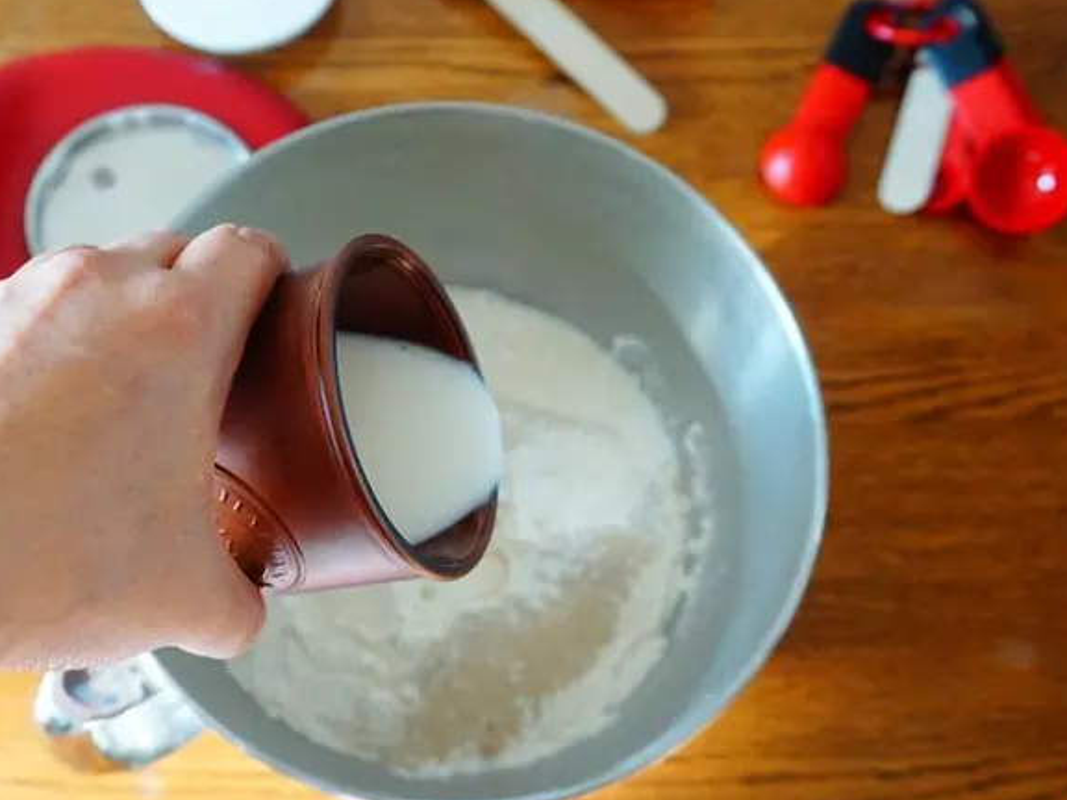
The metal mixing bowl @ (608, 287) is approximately 220 millimeters in width.
